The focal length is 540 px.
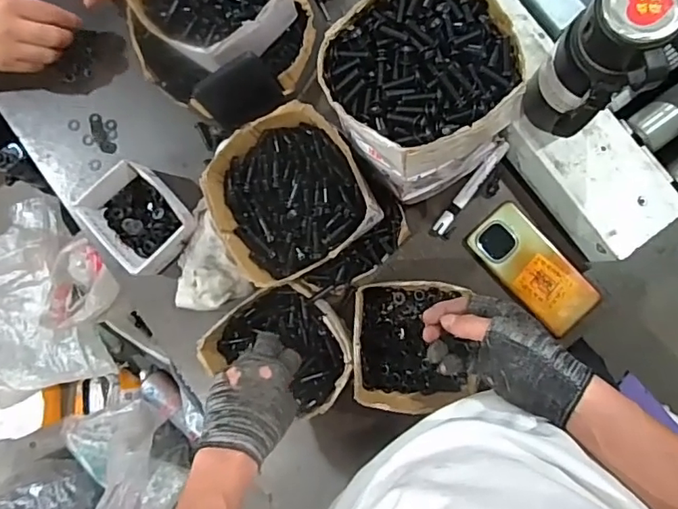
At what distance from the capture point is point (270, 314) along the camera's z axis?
647 mm

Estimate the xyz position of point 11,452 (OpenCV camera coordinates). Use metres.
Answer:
(-0.800, 0.481, 1.432)

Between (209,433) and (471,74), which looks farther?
(209,433)

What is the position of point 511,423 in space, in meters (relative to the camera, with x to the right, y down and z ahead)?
(0.155, 0.150, 0.484)

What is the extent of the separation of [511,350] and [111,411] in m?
1.135

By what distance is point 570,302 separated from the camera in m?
0.639

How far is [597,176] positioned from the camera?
0.588 meters

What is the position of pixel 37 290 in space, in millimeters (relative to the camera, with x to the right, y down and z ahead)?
(-675, 77, 1275)

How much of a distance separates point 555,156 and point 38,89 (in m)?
0.675

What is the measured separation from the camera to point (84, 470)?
1.314 metres

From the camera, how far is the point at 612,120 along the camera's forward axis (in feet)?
1.937

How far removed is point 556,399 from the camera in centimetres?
44.9

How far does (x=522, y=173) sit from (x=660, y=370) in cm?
92.8

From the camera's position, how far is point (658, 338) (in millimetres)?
1300

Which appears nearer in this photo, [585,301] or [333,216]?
[333,216]

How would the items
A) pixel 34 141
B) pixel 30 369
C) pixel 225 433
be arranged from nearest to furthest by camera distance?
1. pixel 225 433
2. pixel 34 141
3. pixel 30 369

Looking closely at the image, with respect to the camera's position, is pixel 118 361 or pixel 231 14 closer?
pixel 231 14

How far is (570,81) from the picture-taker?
46.1 cm

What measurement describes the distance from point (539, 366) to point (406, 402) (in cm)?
21.9

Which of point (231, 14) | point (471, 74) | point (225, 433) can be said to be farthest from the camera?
point (231, 14)

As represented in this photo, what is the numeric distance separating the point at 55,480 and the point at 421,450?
1.137m

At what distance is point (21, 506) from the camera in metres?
1.243

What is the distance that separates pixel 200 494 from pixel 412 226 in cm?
37.2
